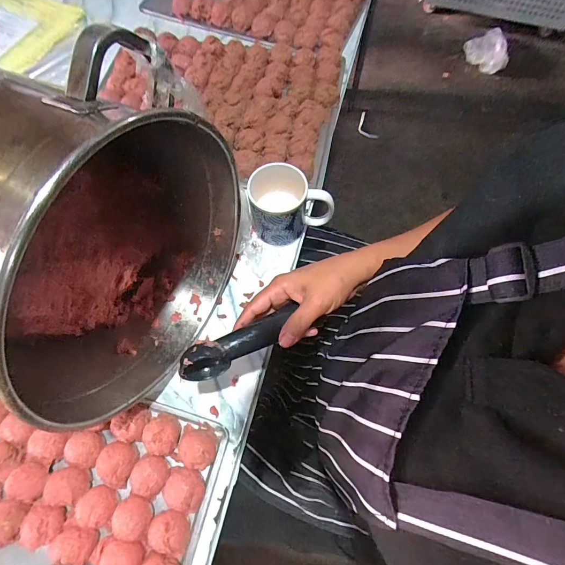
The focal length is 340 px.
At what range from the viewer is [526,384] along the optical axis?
166mm

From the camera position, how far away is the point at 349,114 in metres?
1.36

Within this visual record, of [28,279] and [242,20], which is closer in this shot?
[28,279]

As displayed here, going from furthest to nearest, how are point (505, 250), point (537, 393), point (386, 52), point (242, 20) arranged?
point (386, 52)
point (242, 20)
point (505, 250)
point (537, 393)

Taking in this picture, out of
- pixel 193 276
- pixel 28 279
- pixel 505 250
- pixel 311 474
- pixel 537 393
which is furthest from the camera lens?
pixel 193 276

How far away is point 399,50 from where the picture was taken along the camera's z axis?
1764 millimetres

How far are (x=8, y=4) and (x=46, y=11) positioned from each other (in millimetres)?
107

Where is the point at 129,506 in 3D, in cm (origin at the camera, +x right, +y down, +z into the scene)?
(-17.0, 24.8, 36.8)

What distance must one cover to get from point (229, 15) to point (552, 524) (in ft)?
2.73

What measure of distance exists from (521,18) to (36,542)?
239.9 centimetres

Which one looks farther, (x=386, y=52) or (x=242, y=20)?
(x=386, y=52)

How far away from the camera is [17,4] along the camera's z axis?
2.448 feet

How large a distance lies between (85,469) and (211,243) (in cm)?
32.0

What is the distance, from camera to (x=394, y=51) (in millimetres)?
1679

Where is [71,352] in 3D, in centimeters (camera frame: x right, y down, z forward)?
(-25.1, 8.3, 39.8)

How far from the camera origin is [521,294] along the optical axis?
0.18 metres

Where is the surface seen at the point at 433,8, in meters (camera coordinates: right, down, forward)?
(0.738, -1.342, 1.708)

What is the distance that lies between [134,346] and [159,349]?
0.03m

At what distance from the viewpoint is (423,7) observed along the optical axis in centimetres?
165.6

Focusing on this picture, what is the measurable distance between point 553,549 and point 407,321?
0.427ft

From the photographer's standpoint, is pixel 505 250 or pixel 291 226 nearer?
pixel 505 250

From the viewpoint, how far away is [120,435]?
0.40 m

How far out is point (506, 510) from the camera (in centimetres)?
14.8
